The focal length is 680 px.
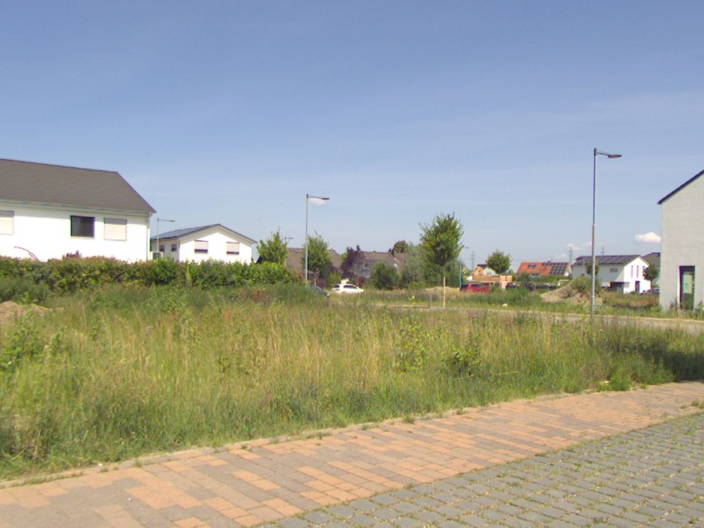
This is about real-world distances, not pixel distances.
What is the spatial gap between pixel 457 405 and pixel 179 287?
20971 millimetres

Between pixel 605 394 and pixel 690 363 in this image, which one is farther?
pixel 690 363

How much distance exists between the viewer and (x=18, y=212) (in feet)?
133

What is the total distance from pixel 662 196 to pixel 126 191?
112 ft

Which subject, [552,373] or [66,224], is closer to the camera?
[552,373]

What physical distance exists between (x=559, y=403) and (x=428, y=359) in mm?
2241

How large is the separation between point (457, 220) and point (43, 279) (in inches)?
918

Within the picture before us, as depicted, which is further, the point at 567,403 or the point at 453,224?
the point at 453,224

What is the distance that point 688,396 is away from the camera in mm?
9484

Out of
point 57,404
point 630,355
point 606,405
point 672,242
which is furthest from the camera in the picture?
point 672,242

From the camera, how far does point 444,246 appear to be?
1602 inches

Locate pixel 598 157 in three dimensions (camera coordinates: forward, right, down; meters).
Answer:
(24.71, 8.77, -3.62)

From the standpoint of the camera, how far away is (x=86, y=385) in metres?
6.21

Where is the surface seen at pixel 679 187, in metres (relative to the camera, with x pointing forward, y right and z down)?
(37.11, 17.48, -3.92)

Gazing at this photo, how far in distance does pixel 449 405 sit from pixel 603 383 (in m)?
3.08

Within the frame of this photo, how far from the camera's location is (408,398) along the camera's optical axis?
7904 mm

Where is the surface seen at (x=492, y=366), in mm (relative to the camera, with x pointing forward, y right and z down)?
(9621, 1973, 1396)

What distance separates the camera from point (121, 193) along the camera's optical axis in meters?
46.9

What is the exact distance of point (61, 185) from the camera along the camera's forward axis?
146 feet

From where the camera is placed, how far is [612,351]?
11.3 metres

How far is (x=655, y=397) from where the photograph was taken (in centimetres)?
932

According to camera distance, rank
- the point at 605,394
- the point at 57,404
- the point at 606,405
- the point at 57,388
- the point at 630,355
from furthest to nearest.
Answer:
the point at 630,355 → the point at 605,394 → the point at 606,405 → the point at 57,388 → the point at 57,404

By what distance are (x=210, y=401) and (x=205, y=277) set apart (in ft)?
94.1
